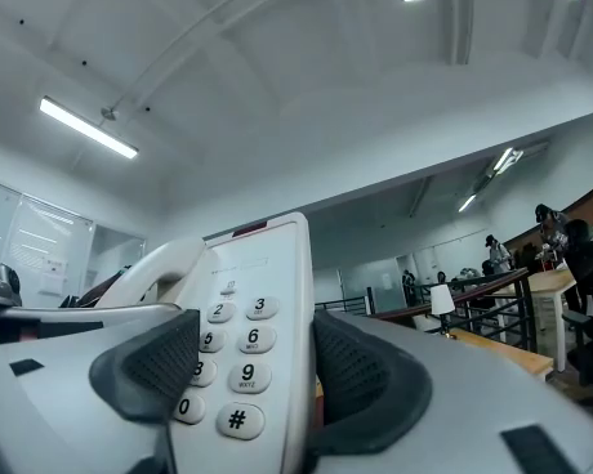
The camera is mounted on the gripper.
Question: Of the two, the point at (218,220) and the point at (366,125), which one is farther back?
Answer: point at (218,220)

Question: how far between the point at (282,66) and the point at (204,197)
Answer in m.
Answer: 2.22

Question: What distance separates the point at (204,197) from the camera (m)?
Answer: 2.80

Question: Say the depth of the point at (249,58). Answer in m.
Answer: 1.74

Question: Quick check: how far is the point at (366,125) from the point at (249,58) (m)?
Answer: 1.64

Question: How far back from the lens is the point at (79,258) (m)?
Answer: 1.73

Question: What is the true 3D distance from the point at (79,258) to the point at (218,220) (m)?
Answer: 2.19

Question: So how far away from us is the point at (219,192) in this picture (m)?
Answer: 2.70

